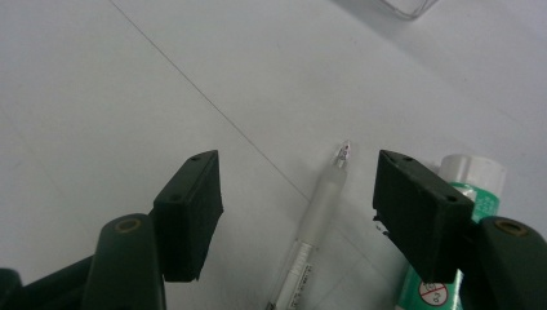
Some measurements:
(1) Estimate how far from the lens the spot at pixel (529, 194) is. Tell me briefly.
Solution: The spot at pixel (529, 194) sits 5.4 inches from the camera.
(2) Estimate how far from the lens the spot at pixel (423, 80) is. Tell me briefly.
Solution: The spot at pixel (423, 80) sits 6.2 inches from the camera.
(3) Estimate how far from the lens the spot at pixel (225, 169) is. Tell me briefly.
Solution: The spot at pixel (225, 169) sits 5.8 inches from the camera.
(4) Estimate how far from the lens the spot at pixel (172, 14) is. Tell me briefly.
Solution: The spot at pixel (172, 14) sits 7.0 inches from the camera.
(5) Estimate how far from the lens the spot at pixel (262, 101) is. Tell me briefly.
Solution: The spot at pixel (262, 101) sits 6.2 inches from the camera.
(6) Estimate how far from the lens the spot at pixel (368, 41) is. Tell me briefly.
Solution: The spot at pixel (368, 41) sits 6.5 inches from the camera.
